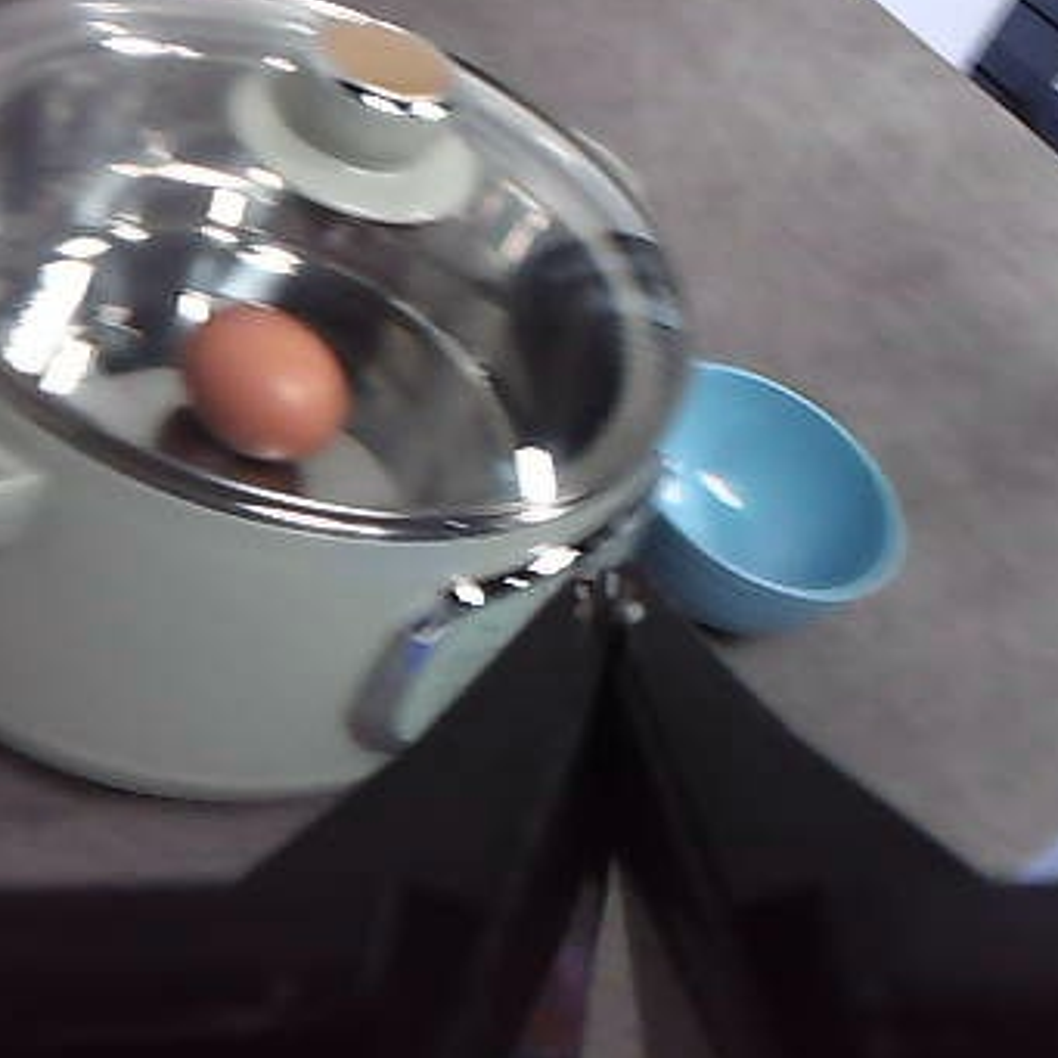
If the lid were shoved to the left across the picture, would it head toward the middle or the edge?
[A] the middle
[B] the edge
B
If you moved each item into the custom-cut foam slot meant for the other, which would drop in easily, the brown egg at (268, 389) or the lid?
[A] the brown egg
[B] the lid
A
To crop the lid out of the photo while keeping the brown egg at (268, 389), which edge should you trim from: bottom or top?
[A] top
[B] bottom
A
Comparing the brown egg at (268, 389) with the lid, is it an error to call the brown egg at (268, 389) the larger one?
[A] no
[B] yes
B
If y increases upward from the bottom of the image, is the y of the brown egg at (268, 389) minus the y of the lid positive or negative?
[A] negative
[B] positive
A
